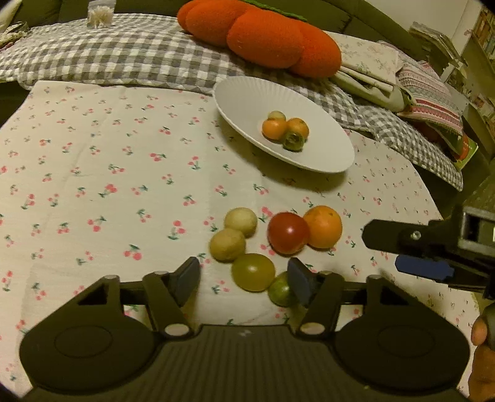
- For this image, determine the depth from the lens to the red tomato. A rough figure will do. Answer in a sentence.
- I'd say 184 millimeters.
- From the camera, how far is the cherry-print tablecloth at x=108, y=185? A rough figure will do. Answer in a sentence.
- That's 184 millimeters.
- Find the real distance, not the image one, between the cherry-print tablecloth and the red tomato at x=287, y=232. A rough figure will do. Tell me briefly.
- Estimated: 164 millimeters.
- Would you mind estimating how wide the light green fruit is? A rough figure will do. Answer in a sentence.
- I'd say 32 millimeters.
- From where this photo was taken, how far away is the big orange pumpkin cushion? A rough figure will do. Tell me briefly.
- Roughly 283 millimeters.
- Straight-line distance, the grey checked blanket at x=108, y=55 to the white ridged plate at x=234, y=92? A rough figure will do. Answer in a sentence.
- I'd say 222 millimeters.
